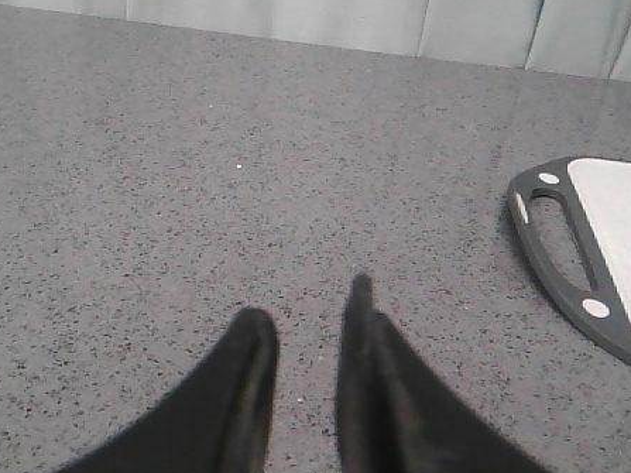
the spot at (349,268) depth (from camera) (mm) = 428
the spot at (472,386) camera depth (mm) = 360
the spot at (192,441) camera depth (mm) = 76
